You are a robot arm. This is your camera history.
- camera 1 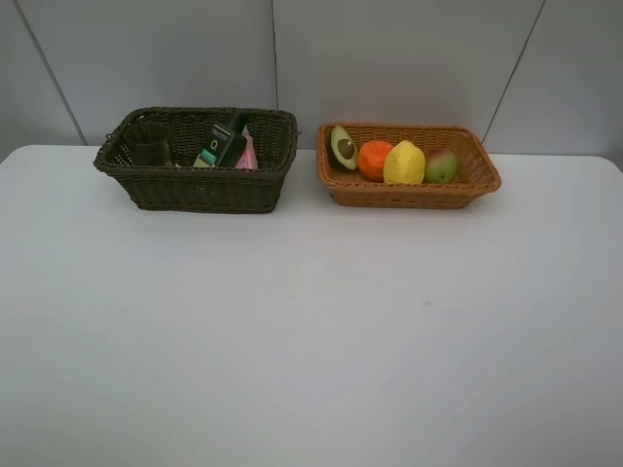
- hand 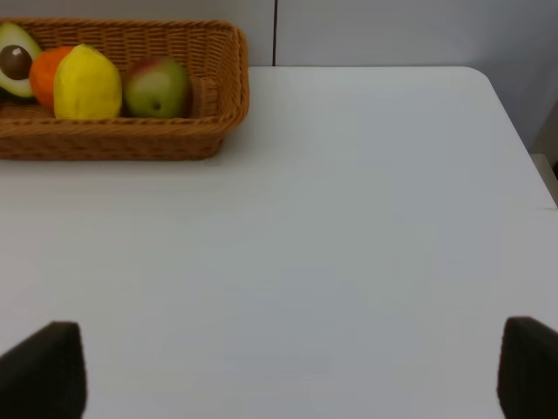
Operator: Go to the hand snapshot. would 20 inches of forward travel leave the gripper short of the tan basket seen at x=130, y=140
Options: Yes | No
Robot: No
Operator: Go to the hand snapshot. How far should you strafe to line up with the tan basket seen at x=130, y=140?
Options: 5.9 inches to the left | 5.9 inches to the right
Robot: 5.9 inches to the left
